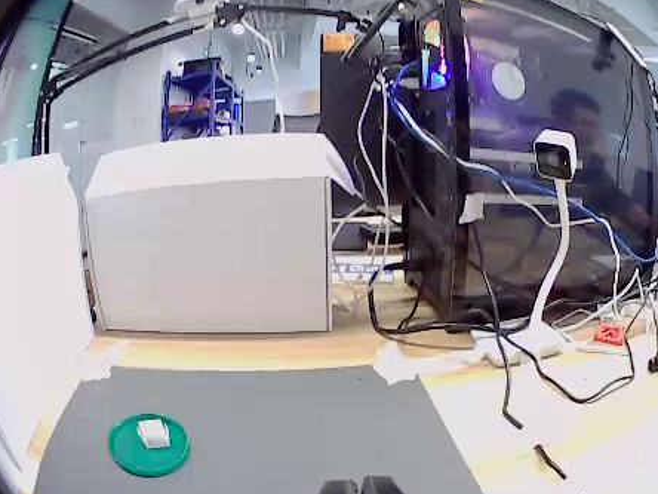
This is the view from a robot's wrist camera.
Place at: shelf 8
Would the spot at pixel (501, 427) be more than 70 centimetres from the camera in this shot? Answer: no
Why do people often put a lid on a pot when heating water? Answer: A lid traps heat and steam, so the water boils faster.
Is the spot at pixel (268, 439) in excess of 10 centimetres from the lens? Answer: yes
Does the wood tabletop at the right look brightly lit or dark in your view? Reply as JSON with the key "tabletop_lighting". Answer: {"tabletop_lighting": "bright"}
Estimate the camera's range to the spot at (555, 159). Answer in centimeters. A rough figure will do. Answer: Seen from the camera, the spot at (555, 159) lies at a depth of 39 centimetres.
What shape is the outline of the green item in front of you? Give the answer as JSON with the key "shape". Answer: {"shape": "round"}
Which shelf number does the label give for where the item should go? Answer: The label says the item should go on shelf 8.
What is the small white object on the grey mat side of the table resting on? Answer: A green dish
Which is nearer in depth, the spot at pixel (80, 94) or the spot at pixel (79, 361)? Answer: Of the spot at pixel (80, 94) and the spot at pixel (79, 361), the shallower in depth is the spot at pixel (79, 361).
